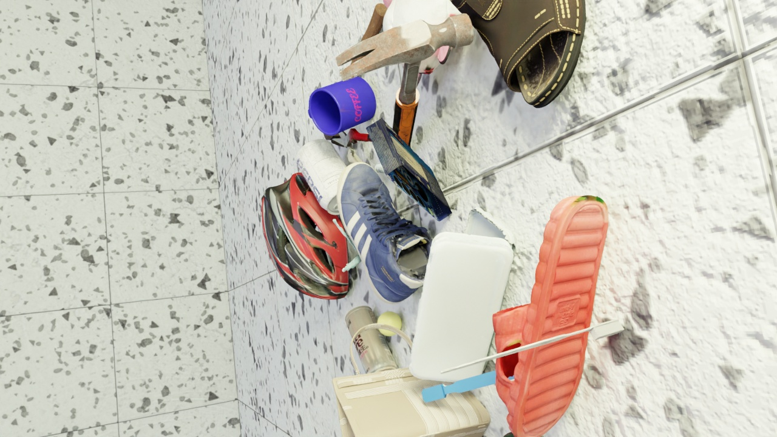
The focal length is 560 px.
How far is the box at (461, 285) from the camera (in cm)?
69.0
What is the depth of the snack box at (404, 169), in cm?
71.3
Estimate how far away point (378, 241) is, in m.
0.78
